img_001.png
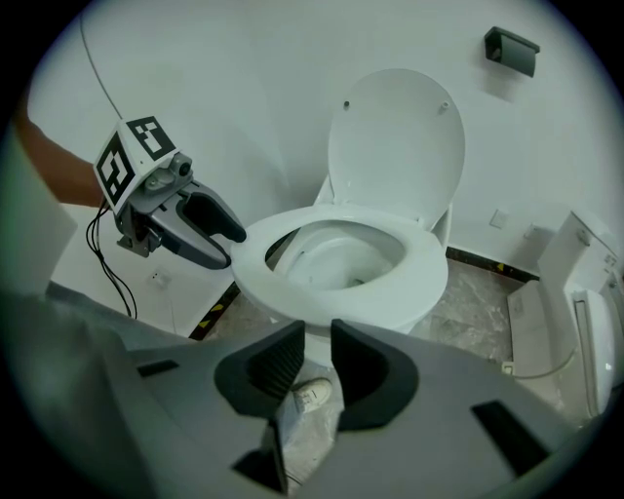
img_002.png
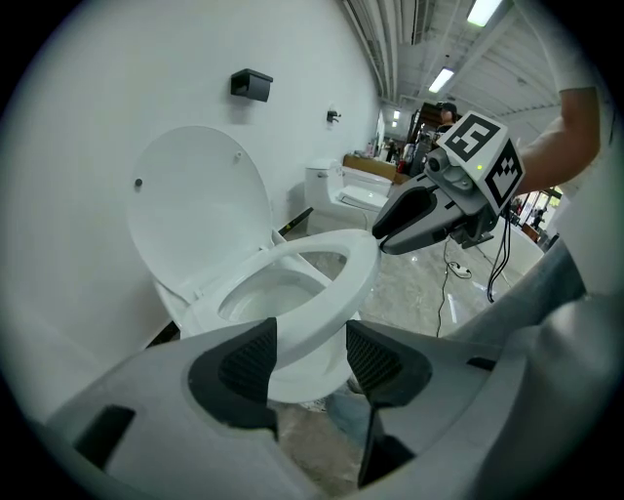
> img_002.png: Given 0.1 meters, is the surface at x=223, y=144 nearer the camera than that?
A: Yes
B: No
B
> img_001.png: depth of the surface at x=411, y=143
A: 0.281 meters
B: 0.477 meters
A
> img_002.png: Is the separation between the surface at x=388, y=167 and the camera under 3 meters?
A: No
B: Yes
B
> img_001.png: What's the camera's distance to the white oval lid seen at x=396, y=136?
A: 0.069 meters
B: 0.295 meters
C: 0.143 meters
B
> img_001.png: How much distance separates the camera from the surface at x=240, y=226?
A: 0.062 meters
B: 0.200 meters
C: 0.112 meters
B
